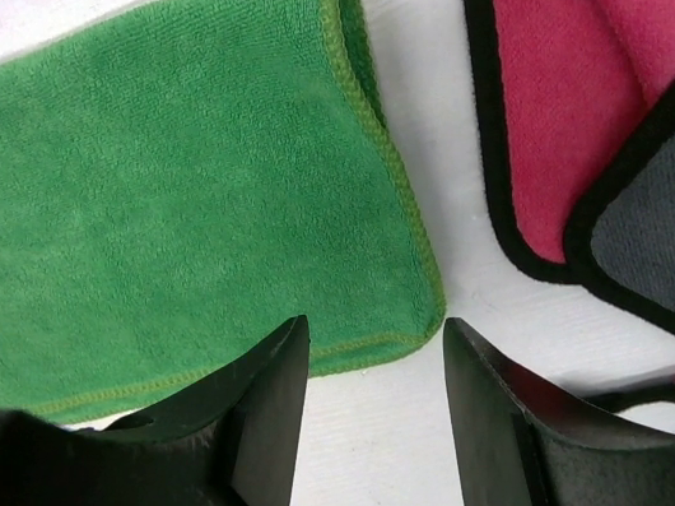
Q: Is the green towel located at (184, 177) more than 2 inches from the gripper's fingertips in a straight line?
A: Yes
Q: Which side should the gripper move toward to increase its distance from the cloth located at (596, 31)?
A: Left
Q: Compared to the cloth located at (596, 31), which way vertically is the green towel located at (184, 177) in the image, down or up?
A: Down
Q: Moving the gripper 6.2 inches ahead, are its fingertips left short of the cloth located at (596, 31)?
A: No
